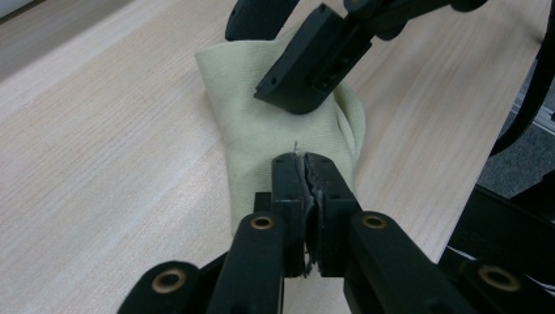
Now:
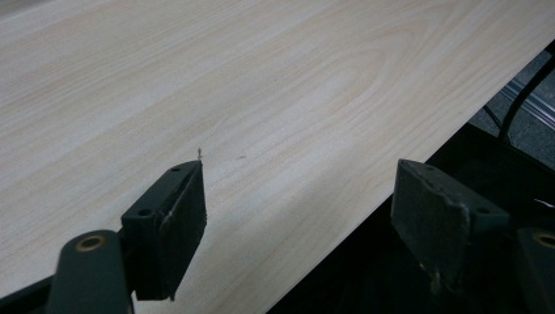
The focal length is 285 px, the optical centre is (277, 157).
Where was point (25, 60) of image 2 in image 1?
out of view
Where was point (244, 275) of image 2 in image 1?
out of view
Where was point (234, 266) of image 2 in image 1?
out of view
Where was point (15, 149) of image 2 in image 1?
out of view
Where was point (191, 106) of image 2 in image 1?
out of view
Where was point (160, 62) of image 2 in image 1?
out of view
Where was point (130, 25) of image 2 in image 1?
out of view
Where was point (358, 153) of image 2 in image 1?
out of view
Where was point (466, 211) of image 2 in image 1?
on the gripper
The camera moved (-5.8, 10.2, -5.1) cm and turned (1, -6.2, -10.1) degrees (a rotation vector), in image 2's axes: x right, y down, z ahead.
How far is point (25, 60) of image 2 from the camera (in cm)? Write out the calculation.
In image 1: out of view, so can't triangulate
Depth ≈ 15.0 cm
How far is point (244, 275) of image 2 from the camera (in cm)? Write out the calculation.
In image 1: out of view, so can't triangulate
Depth ≈ 11.6 cm
